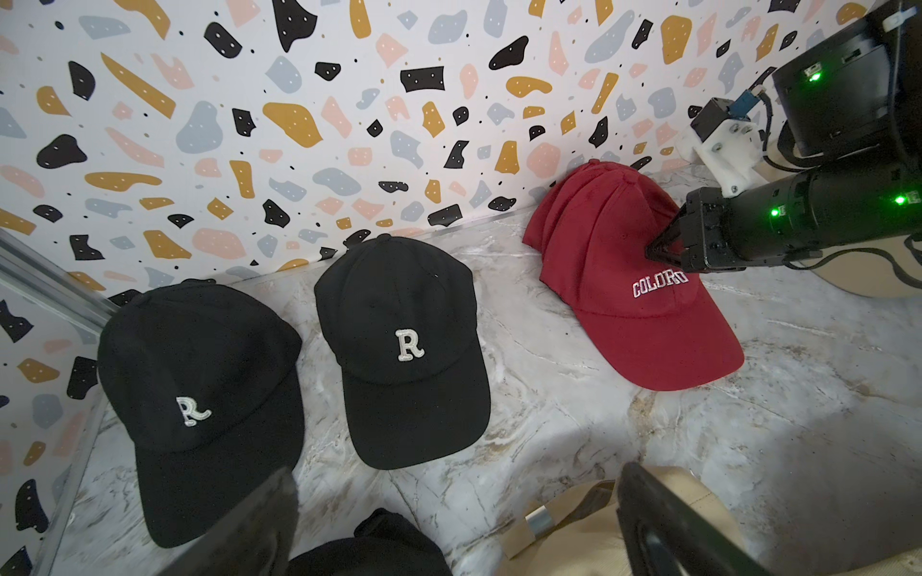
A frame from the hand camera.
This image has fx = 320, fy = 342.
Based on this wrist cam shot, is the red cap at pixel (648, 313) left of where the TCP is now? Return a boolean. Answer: false
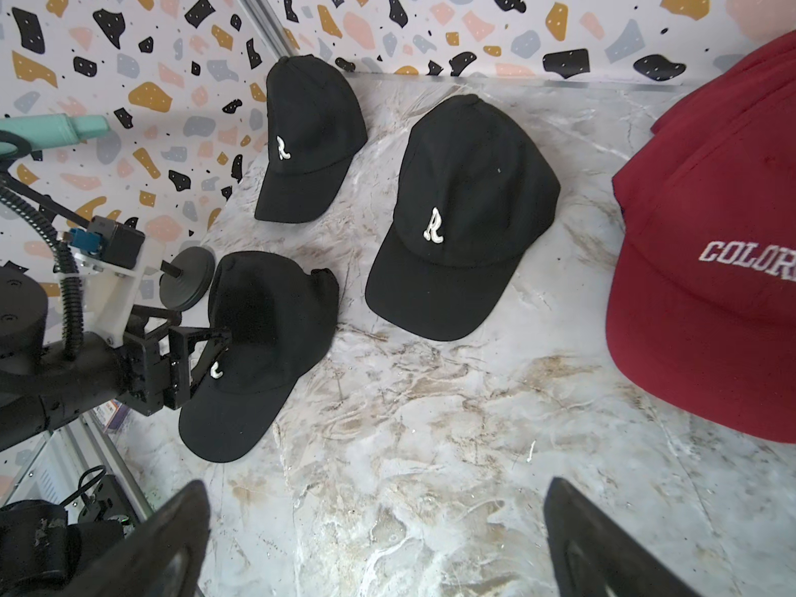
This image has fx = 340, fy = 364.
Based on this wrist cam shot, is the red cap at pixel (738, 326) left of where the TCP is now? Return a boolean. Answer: false
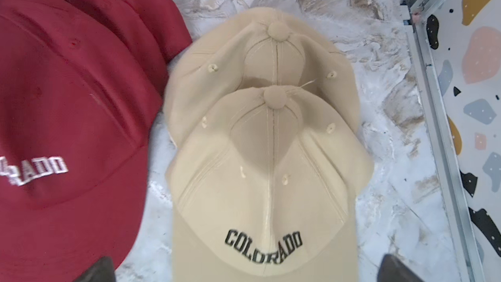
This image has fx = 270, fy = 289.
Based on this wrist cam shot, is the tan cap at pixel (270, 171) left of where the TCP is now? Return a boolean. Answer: false
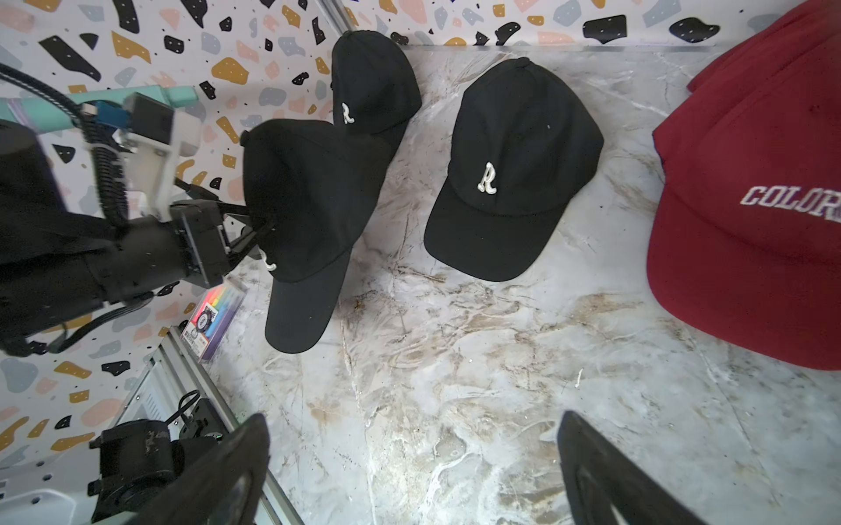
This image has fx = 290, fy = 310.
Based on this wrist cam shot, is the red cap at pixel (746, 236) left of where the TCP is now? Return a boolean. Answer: false
